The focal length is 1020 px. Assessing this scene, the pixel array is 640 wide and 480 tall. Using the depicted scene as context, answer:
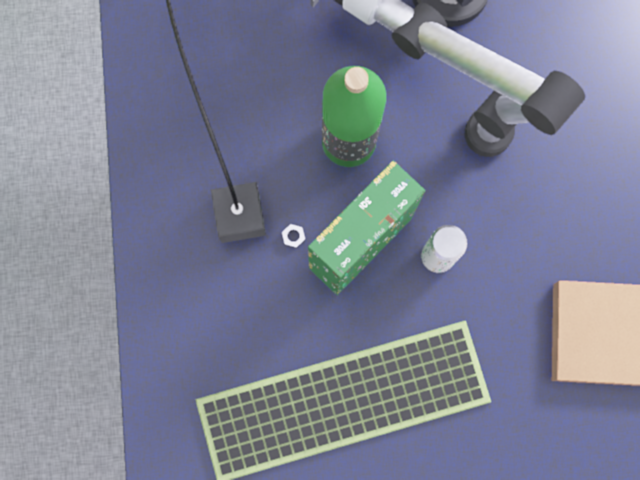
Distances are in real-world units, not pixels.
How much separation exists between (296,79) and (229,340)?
436 millimetres

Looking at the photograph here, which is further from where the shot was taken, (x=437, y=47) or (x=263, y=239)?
(x=263, y=239)

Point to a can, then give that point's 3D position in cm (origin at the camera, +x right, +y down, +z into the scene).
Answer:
[444, 248], at (18.1, 1.2, 147.6)

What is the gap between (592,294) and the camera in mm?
1561

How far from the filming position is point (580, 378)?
1.540 metres

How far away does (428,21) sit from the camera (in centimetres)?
152.9

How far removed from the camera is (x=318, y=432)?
154.7 centimetres

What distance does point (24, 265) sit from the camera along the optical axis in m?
2.552

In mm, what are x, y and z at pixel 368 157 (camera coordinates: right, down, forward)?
(77, -132, 1622)

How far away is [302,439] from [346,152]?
1.448ft

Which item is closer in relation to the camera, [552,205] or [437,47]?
[437,47]

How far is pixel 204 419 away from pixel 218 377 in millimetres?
68

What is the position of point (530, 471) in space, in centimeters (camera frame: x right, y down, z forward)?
(32.2, 35.4, 155.5)

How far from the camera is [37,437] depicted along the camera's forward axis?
97.72 inches

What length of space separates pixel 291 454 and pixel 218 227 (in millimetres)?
362

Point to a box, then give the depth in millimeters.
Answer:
(364, 227), 1396 millimeters

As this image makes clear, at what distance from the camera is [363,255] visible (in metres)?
1.410

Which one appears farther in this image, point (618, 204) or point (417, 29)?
point (618, 204)

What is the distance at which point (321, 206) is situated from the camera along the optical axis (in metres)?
1.623
